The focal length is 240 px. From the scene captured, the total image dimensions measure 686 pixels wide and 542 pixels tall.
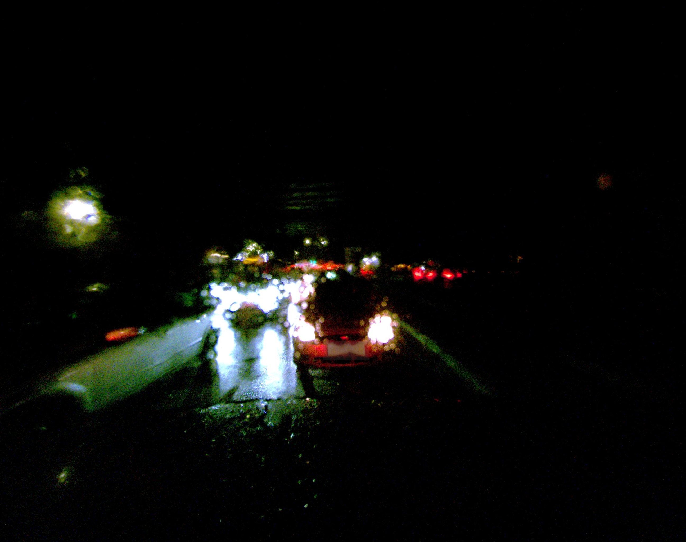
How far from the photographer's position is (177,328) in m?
3.55

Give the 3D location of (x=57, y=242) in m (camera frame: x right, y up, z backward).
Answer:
(-12.00, 1.31, -10.06)

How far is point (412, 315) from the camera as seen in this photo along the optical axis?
7840 mm

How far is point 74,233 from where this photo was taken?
35.1 feet

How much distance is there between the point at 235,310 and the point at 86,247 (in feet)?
30.6

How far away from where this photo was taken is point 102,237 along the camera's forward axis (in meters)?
12.0

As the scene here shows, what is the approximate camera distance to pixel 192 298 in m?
4.27

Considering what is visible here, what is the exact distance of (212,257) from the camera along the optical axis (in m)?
22.4

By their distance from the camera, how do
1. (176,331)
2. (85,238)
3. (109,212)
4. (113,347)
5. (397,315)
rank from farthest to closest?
(109,212)
(85,238)
(397,315)
(176,331)
(113,347)

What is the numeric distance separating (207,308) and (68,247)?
37.5 feet

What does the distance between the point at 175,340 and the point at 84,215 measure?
13.0 m

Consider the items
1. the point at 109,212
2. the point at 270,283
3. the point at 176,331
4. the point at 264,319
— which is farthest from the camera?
the point at 109,212

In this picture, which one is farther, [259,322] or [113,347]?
[259,322]

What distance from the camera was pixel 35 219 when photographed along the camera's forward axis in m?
9.37

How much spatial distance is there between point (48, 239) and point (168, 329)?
38.3ft

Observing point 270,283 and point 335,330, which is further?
point 270,283

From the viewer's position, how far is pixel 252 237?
23.4m

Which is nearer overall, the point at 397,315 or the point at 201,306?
the point at 201,306

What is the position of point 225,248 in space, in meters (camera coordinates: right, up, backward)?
(-12.39, 2.64, -25.01)

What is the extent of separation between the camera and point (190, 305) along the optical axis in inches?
160

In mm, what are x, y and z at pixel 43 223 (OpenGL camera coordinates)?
(-12022, 1994, -9636)

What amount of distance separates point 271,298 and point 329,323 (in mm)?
5185

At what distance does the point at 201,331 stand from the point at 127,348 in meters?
1.62
